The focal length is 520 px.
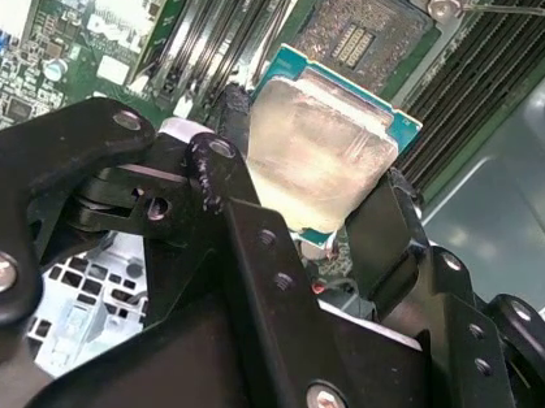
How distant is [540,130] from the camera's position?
0.24 meters

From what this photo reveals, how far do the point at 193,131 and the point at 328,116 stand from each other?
0.119 ft

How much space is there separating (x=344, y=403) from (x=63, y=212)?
6.4 cm

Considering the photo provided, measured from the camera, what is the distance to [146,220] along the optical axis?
106 millimetres

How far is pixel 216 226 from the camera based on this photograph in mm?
91

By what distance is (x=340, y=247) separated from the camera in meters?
0.32

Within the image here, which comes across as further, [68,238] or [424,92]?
[424,92]

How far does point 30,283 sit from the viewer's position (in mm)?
63

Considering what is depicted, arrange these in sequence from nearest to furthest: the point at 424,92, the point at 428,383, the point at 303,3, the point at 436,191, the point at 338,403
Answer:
the point at 338,403, the point at 428,383, the point at 303,3, the point at 424,92, the point at 436,191

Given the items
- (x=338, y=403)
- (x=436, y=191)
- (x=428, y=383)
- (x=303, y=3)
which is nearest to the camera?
(x=338, y=403)

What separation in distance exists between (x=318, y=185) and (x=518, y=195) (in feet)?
0.44

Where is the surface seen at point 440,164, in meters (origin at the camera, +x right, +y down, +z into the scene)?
(0.090, -0.021, 0.275)

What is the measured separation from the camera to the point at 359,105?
139 millimetres

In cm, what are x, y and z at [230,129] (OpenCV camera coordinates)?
(-1.0, -1.9, 12.8)

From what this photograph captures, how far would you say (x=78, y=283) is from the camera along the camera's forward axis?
0.32 meters

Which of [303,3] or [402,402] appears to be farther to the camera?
[303,3]

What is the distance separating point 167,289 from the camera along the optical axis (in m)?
0.10

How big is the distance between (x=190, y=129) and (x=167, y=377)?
2.86 inches

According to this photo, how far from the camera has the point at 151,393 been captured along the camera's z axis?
6.1 centimetres

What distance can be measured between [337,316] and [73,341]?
0.24m

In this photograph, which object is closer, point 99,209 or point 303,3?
point 99,209

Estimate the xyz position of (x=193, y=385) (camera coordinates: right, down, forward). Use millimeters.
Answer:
(-10, 22, 64)

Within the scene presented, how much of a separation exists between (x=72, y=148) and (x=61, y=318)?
0.787ft
